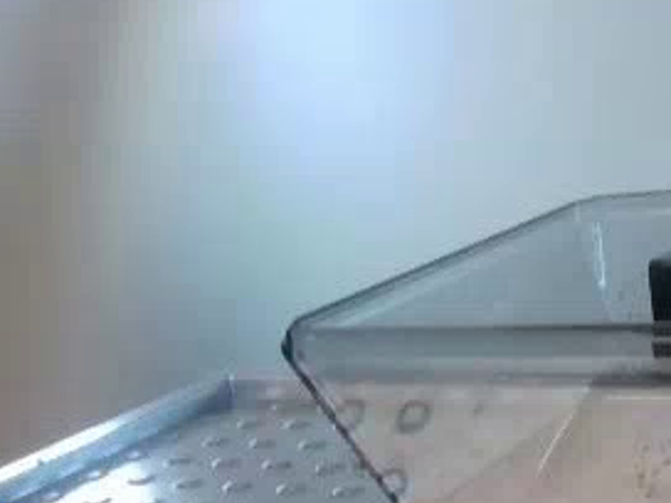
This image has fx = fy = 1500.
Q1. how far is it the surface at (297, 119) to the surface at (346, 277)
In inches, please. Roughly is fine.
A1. I get 6 inches.

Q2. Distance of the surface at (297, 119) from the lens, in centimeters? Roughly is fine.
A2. It's 128 centimeters away.

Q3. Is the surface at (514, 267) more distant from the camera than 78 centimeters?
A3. No

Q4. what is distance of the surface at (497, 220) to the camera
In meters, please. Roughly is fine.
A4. It's 1.20 meters away.

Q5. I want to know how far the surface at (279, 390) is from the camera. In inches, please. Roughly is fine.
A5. I'd say 20 inches.

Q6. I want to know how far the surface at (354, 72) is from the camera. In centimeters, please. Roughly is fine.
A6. Its depth is about 125 centimeters.

